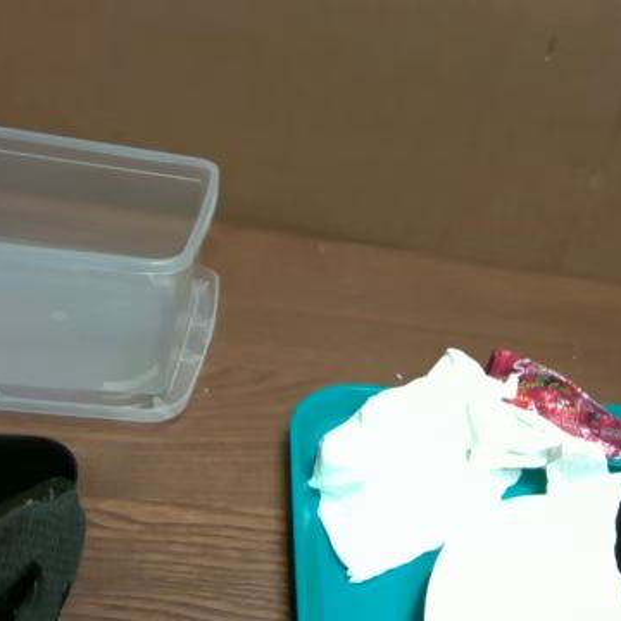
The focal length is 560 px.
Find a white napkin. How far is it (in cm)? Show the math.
Pixel: (423, 459)
Edges: (414, 379), (474, 515)
Apparent size = √((474 − 414)² + (515 − 379)²) = 149 px
Real size ≈ 8.7 cm
Distance from the camera = focal length × real size ÷ apparent size = 560 × 8.7 ÷ 149 = 32.7 cm
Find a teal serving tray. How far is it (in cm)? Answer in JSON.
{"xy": [395, 589], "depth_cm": 26.8}
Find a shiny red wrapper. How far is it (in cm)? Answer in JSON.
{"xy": [552, 397], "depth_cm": 37.3}
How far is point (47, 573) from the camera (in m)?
0.085
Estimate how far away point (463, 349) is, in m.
0.474
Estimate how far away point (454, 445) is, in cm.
34.0
